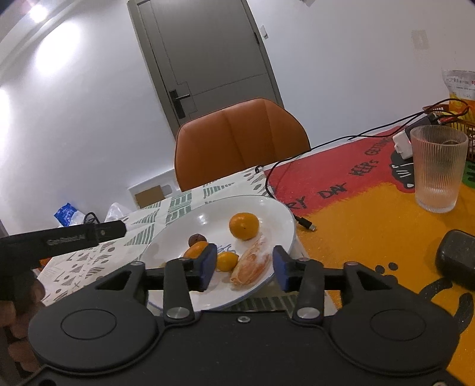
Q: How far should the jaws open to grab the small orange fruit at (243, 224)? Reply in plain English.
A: Just about 3.7 cm.
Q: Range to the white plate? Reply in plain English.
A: Somewhere near 33.3 cm.
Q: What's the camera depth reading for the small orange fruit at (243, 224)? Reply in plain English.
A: Around 27.2 cm.
